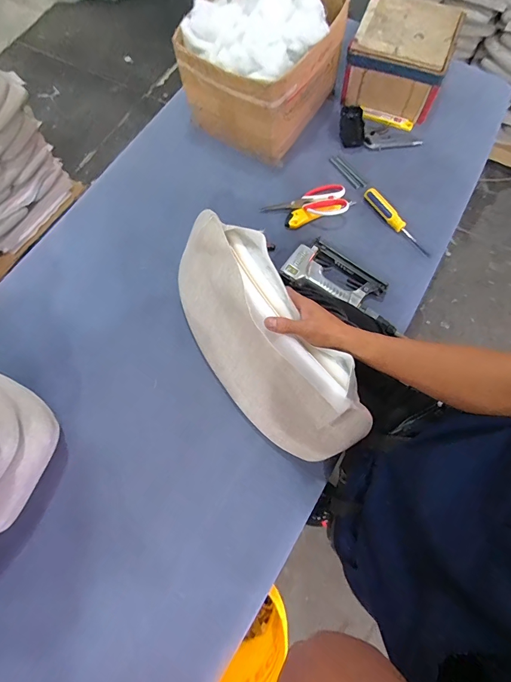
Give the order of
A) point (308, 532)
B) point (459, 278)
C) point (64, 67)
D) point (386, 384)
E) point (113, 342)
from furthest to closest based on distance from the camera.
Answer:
1. point (64, 67)
2. point (459, 278)
3. point (308, 532)
4. point (113, 342)
5. point (386, 384)

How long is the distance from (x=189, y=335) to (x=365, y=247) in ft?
1.358

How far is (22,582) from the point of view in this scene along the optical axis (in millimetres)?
586

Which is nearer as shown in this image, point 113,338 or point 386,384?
point 386,384

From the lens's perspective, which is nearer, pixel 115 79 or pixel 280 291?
pixel 280 291

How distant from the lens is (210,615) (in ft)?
1.919

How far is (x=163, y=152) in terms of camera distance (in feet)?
2.705

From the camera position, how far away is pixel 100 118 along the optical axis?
6.824 ft

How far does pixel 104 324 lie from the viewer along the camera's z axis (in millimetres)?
774

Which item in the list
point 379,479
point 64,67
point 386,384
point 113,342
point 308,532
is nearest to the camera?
point 379,479

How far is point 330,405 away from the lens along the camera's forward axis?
46.0 centimetres

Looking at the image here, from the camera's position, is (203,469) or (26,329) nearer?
(203,469)

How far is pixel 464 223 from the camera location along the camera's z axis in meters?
1.618

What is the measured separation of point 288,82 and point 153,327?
54.1 cm

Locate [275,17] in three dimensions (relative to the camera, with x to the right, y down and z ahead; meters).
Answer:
(0.041, -0.631, 0.699)

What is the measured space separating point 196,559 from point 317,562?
794 mm

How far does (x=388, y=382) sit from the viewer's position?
525 mm

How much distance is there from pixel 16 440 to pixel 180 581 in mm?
341

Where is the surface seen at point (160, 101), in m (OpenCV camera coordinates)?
(-0.540, -1.372, 2.087)

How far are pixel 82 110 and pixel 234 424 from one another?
220.0 cm

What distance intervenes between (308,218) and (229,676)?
124.4 centimetres

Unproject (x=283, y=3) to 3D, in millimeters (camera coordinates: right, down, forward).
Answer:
(56, -656, 698)

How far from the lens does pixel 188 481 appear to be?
64.9 centimetres
